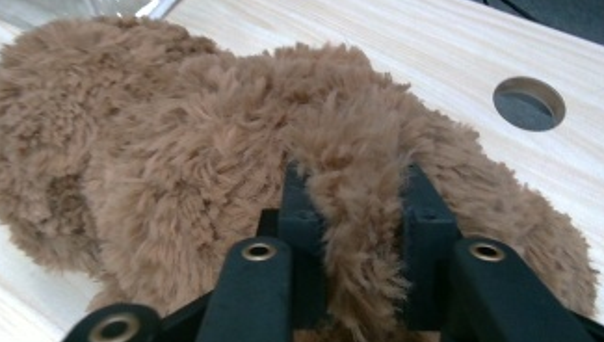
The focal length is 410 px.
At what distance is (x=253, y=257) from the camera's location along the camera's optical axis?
0.232ft

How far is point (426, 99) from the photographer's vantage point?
29.1cm

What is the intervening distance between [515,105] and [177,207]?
0.881 ft

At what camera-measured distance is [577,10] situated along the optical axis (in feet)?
3.96

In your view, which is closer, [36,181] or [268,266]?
[268,266]

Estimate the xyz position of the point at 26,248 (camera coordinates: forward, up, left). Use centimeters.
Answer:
(18.5, -3.4, 12.3)

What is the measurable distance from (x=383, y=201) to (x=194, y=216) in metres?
0.05

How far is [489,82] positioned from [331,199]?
0.26 metres

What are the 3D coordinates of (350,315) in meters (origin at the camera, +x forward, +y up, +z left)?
(0.081, -0.029, -0.010)

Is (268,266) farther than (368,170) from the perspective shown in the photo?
No

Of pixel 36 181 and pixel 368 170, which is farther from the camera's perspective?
pixel 36 181

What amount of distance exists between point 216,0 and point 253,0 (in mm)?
34

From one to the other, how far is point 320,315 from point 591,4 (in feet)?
5.09

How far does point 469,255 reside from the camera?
7.0cm

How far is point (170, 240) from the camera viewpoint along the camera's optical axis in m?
0.10

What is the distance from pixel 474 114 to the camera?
282 mm

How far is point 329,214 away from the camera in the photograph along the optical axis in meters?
0.08

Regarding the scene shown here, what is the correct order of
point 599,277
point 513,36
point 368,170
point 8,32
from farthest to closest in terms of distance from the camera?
1. point 8,32
2. point 513,36
3. point 599,277
4. point 368,170

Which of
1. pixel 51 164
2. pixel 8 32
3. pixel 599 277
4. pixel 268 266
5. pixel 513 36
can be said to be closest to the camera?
pixel 268 266

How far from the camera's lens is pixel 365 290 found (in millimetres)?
79

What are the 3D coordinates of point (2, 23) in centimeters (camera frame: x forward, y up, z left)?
(36.3, 13.2, 26.6)

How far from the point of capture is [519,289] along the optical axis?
0.201 feet
